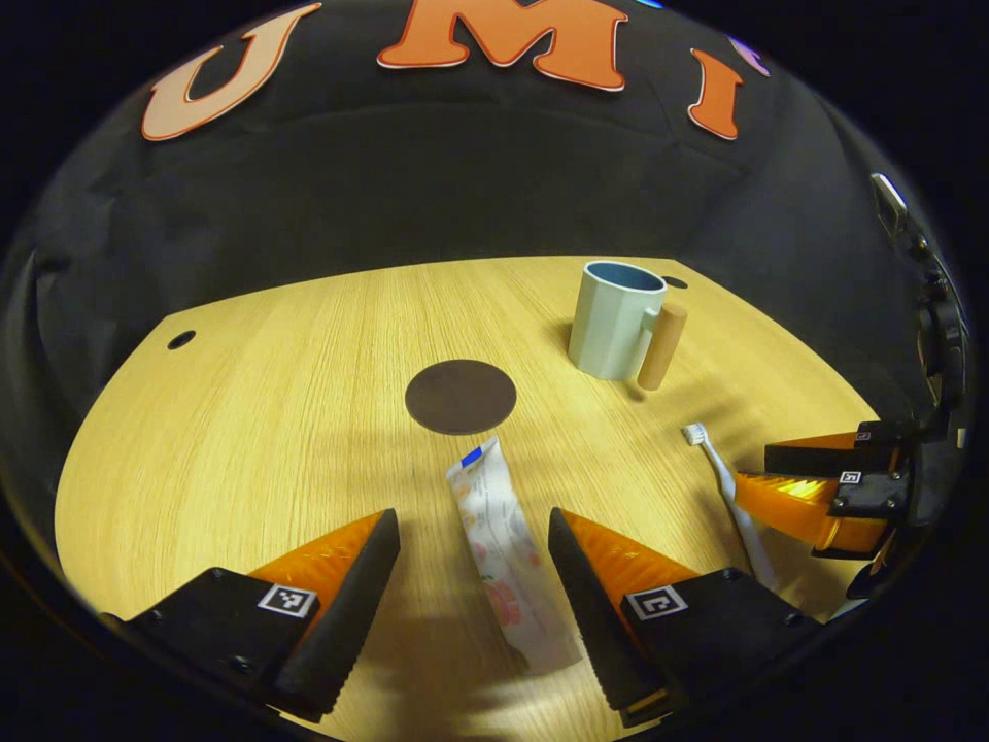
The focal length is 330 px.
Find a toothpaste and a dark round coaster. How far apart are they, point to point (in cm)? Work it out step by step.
Toothpaste: pixel (509, 563), depth ≈ 14.4 cm
Dark round coaster: pixel (463, 390), depth ≈ 26.3 cm
Offset in the image plane ≈ 10.1 cm
Depth offset = 26.3 - 14.4 = 11.9 cm
Distance = sqrt(offset in the image plane^2 + depth offset^2) = sqrt(10.1^2 + 11.9^2) = 15.6 cm
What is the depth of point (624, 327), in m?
0.232
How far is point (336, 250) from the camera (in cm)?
47.5
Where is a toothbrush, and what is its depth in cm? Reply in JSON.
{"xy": [696, 436], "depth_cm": 21.1}
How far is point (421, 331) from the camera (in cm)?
33.7
